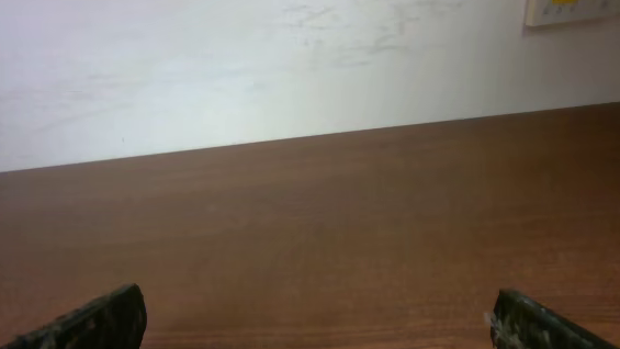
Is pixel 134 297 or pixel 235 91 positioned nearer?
pixel 134 297

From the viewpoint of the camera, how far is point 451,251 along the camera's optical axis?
0.337 metres

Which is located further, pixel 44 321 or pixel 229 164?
pixel 229 164

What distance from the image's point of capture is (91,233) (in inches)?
17.73

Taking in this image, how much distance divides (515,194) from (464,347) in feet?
0.707

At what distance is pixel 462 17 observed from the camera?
528mm

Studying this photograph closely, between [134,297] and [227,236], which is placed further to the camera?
[227,236]

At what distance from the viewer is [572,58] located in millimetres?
553

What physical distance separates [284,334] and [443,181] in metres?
0.273

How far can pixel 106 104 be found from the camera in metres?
0.604

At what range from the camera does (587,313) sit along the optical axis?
0.261 m

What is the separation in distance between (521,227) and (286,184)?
0.283 meters

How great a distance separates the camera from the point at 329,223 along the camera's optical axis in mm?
400

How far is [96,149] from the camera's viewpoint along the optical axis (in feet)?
2.121

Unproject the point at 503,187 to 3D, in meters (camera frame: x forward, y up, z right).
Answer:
(0.414, -0.015, 0.229)

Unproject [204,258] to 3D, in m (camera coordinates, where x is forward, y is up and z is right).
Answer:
(0.377, -0.088, -0.110)

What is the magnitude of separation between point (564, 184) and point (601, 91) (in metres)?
0.302

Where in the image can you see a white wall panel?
(593, 0)
